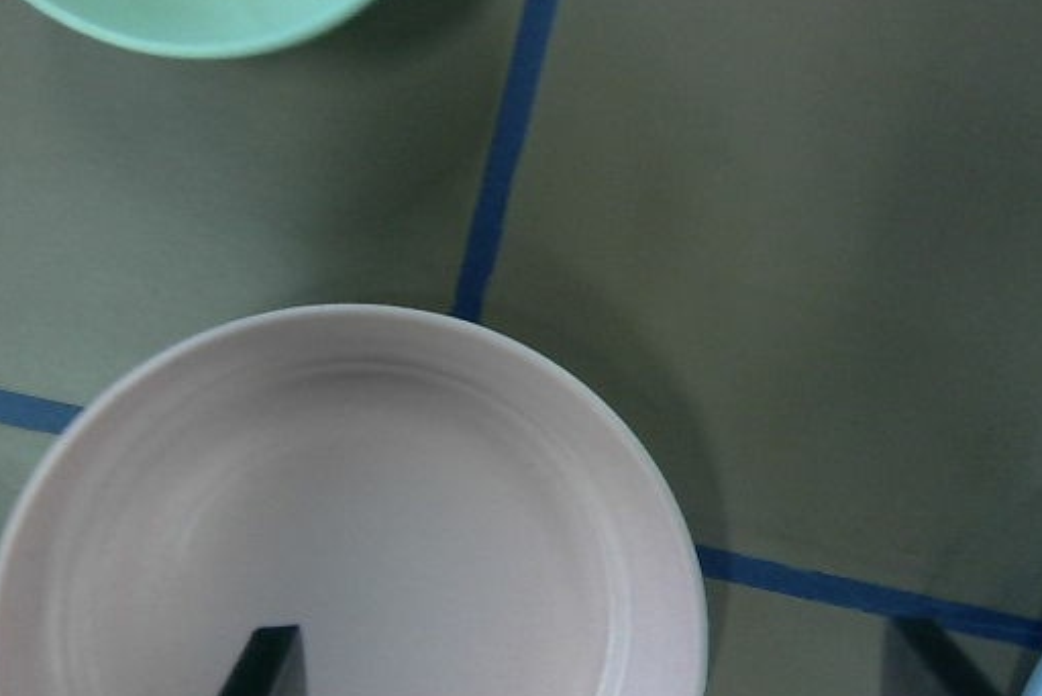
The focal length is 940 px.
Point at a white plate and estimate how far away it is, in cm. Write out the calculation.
Pixel: (382, 478)
Edge pixels: (1, 548), (692, 548)
Size in the image = 692 − 1 = 691 px
Physical size ≈ 20.9 cm
Depth = focal length × physical size ÷ size in the image = 940 × 20.9 ÷ 691 = 28.4 cm
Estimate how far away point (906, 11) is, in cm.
31.2
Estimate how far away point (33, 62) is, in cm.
29.7
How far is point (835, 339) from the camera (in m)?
0.320
